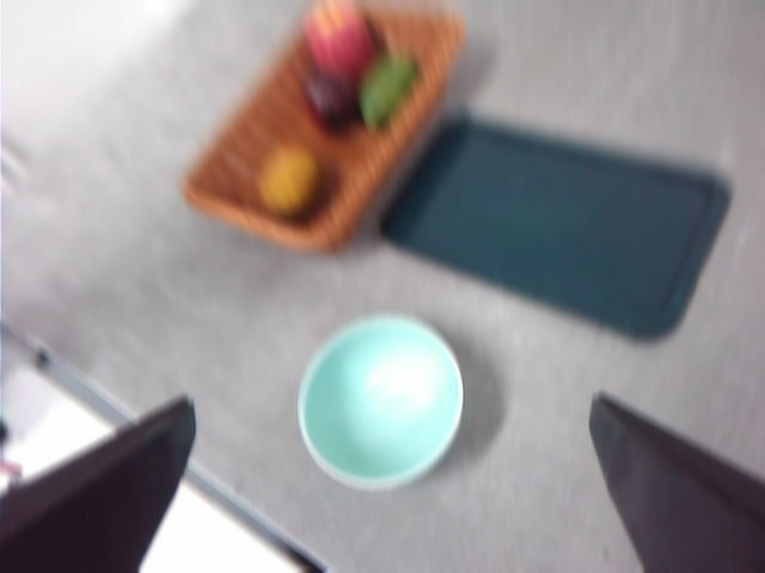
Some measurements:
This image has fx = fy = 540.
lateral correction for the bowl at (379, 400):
Left
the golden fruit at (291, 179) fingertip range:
16.4 inches
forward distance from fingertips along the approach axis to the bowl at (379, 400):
10.3 inches
